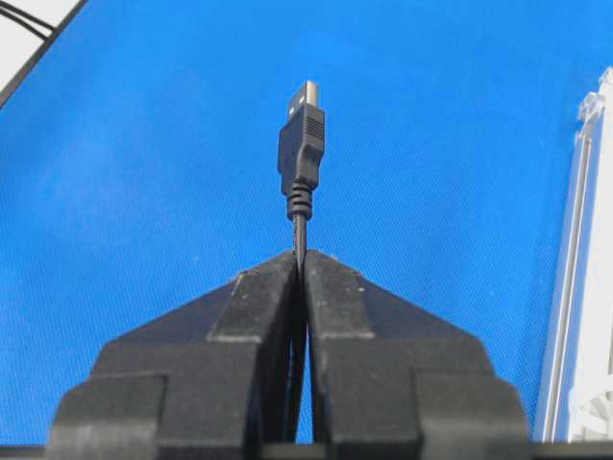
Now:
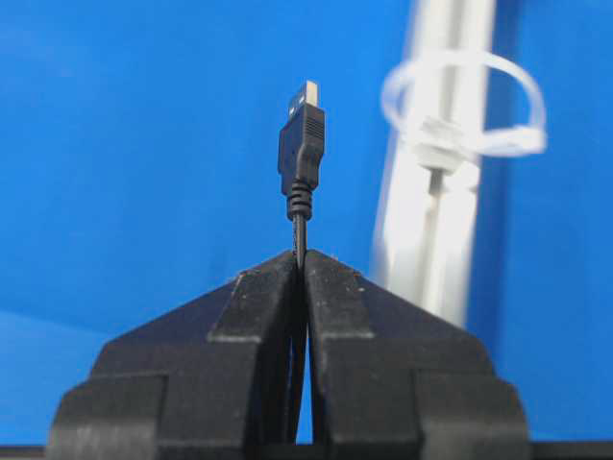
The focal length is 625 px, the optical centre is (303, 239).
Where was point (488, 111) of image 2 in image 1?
out of view
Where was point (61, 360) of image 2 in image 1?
out of view
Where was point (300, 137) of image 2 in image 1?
moved
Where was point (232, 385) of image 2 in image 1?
on the gripper
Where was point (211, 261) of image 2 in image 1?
out of view
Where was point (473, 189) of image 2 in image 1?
out of view
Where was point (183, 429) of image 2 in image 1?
on the gripper
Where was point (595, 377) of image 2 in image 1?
out of view
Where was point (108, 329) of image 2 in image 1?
out of view
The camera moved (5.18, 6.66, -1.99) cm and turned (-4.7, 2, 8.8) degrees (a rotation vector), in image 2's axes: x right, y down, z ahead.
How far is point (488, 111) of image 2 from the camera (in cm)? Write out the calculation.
In image 1: out of view, so can't triangulate
Depth ≈ 27.3 cm
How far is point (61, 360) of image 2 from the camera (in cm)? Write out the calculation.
In image 1: out of view, so can't triangulate
Depth ≈ 21.8 cm
